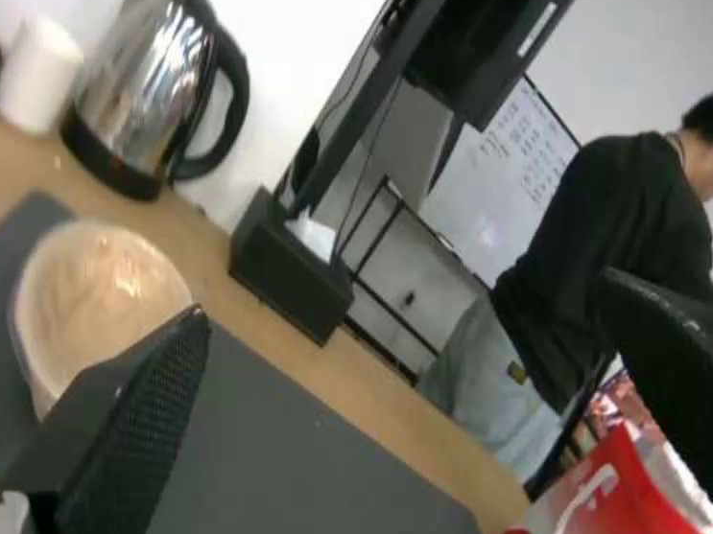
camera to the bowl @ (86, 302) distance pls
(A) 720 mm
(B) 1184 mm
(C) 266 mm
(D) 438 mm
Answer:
D
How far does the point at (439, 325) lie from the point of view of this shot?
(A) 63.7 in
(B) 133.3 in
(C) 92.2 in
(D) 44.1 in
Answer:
B
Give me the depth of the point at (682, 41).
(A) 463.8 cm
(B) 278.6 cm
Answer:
B
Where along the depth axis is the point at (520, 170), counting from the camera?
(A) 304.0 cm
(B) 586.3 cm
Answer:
A
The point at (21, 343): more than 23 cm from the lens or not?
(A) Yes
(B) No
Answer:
A
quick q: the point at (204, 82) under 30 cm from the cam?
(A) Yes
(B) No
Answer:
B
